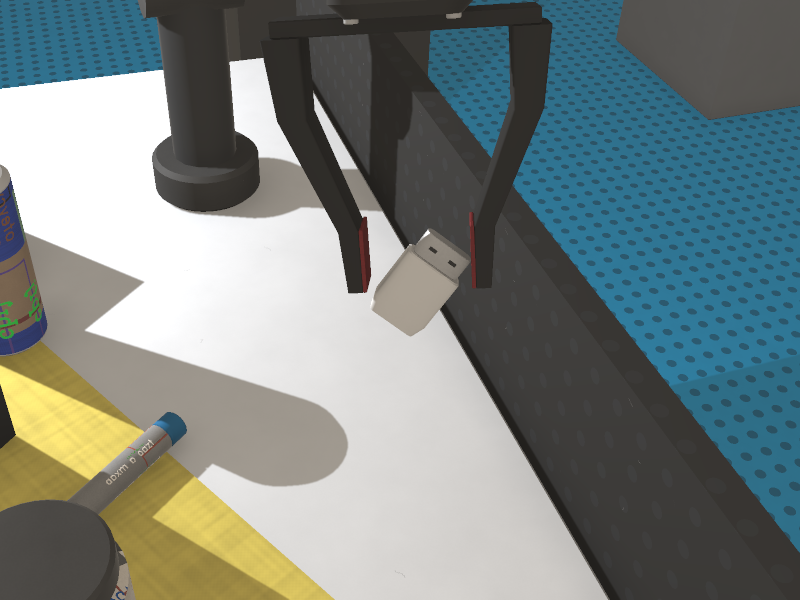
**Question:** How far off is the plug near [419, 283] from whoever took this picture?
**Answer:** Depth: 37.3cm.

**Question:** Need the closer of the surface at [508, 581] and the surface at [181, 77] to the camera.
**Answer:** Closer: the surface at [508, 581]

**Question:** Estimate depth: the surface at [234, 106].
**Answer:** 98.0cm or so.

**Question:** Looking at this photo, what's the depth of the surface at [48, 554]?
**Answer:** Roughly 41.5cm from the viewpoint.

